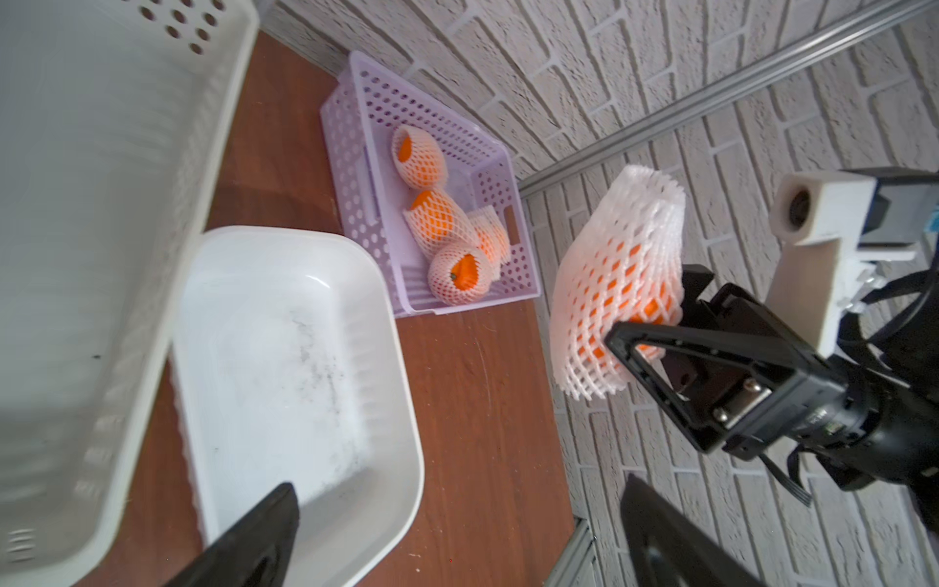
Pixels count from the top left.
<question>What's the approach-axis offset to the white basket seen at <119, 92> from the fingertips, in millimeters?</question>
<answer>Approx. 215 mm</answer>
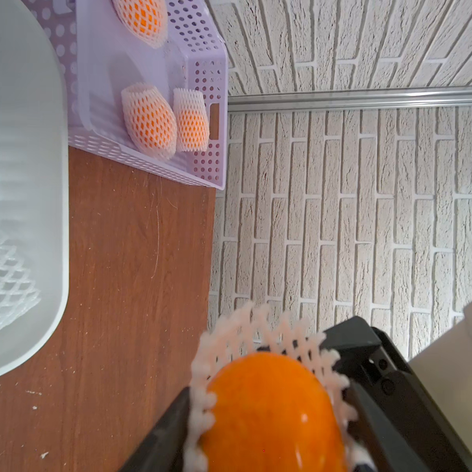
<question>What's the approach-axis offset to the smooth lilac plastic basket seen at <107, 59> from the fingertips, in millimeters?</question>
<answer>Approx. 331 mm</answer>
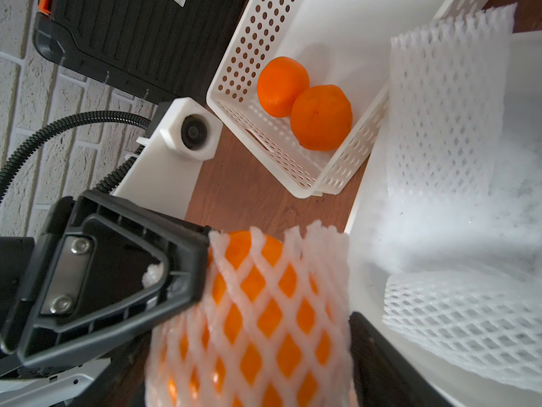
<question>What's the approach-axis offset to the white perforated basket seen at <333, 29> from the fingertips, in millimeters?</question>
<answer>Approx. 327 mm</answer>
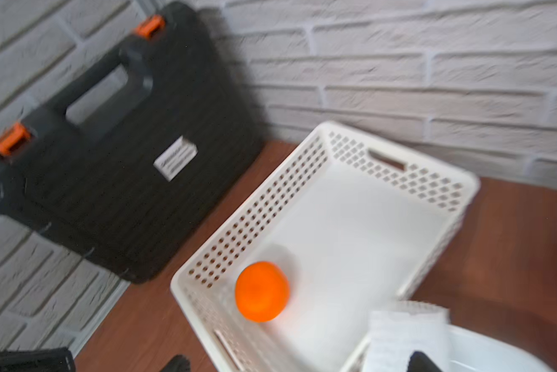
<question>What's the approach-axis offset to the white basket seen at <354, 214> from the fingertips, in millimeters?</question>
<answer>Approx. 333 mm</answer>
